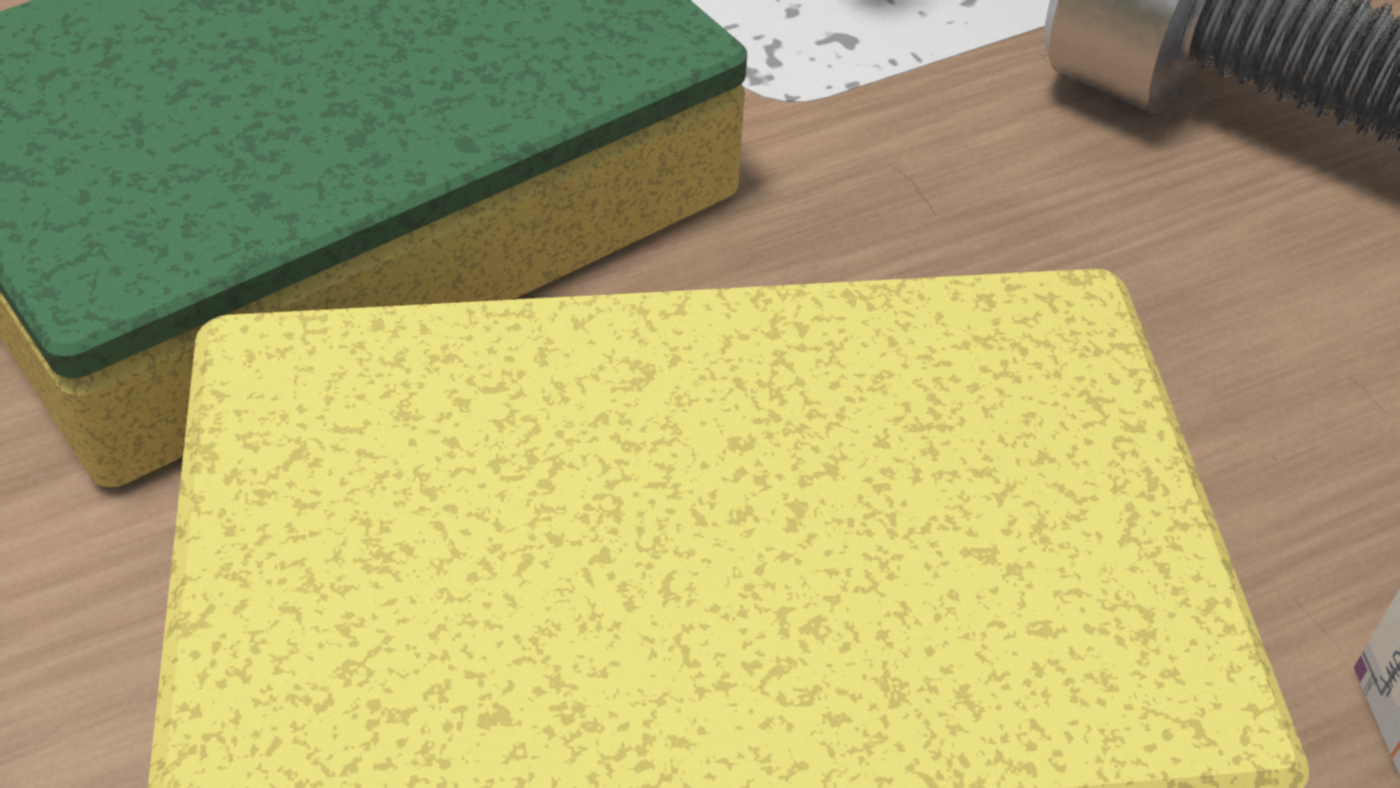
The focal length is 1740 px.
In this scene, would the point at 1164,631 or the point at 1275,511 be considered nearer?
the point at 1164,631

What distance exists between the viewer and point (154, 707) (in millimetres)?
206

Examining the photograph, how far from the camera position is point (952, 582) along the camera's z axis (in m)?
0.185

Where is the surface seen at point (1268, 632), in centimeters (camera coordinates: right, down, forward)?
(7.2, 3.0, 21.9)

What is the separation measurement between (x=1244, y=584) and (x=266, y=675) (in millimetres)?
124

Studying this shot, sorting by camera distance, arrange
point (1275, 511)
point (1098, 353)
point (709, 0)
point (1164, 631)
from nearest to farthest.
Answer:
point (1164, 631) < point (1098, 353) < point (1275, 511) < point (709, 0)

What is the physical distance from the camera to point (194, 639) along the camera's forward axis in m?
0.177

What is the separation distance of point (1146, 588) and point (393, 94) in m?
0.121

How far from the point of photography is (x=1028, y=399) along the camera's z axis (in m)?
0.203

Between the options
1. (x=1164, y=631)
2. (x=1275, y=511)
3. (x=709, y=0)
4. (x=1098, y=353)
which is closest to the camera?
(x=1164, y=631)

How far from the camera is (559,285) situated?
0.837ft

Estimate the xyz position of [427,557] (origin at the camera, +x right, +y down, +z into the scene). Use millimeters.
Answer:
(-29, 17, 185)

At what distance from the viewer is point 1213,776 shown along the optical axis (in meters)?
0.171

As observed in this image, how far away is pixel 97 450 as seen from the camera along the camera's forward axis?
220 millimetres

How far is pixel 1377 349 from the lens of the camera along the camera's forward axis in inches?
9.95

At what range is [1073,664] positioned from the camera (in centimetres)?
17.9

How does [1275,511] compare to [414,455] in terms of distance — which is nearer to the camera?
[414,455]

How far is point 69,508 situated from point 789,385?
0.096 m

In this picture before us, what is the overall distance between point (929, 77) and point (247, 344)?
13.4 centimetres

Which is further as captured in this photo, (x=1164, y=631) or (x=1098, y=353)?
(x=1098, y=353)

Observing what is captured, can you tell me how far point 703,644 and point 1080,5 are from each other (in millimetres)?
135

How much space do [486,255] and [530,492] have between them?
0.193 ft

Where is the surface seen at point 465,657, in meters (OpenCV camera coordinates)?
(-0.024, 0.027, 0.177)
